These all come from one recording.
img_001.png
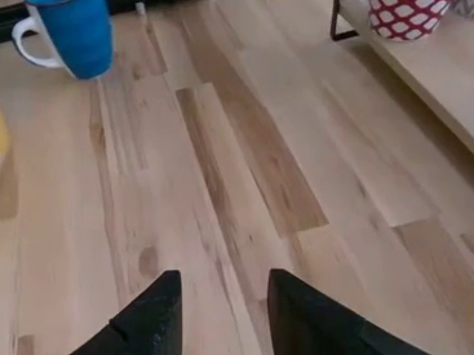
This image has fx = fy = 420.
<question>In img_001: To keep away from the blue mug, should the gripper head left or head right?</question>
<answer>right</answer>
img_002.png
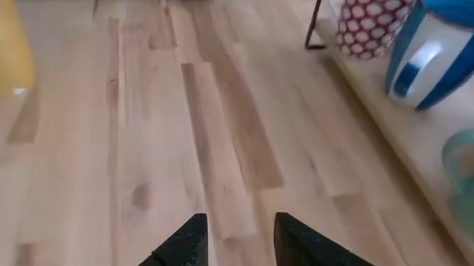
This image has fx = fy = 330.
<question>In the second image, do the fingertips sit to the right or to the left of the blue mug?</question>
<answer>left</answer>
